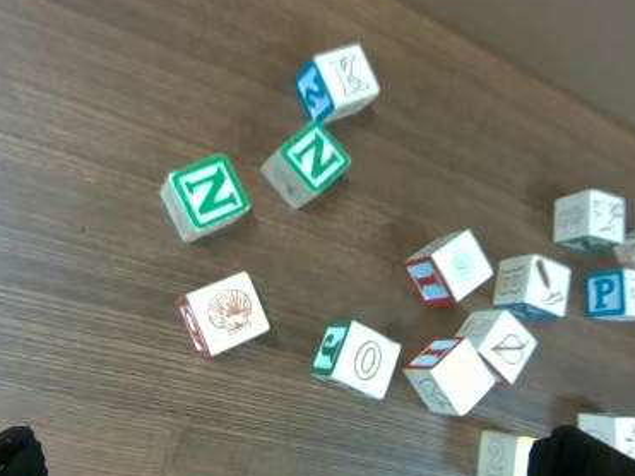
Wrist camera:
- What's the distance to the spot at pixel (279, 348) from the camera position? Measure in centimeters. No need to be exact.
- 28 centimeters
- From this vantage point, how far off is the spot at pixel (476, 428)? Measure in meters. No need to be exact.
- 0.32 meters
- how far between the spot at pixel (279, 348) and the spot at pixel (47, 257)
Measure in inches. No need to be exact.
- 5 inches
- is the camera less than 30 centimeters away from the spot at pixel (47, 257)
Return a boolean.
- true
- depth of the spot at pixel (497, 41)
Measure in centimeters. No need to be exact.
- 38 centimeters
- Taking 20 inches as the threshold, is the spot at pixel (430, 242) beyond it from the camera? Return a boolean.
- false
